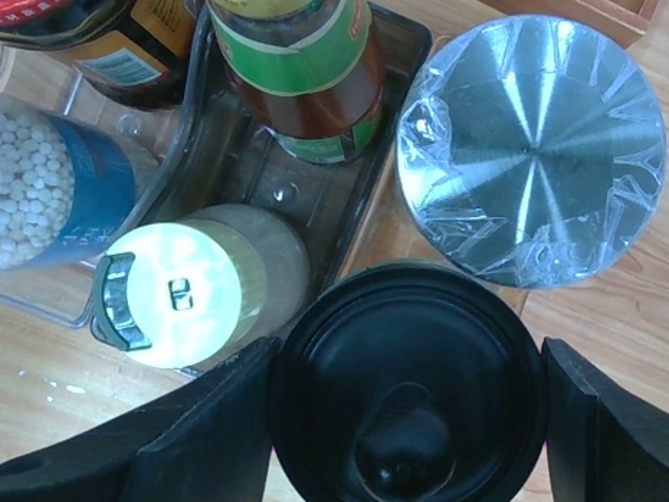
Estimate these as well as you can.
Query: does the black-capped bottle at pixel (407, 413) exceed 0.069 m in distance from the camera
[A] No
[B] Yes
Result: [B] Yes
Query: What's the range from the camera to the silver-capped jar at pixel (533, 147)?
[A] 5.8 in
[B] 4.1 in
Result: [A] 5.8 in
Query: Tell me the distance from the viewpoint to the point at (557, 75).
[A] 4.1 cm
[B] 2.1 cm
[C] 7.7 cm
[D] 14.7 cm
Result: [D] 14.7 cm
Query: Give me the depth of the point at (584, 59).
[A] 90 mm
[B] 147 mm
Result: [B] 147 mm
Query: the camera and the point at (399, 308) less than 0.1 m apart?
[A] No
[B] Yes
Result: [A] No
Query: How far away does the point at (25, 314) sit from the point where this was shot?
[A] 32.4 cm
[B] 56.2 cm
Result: [A] 32.4 cm
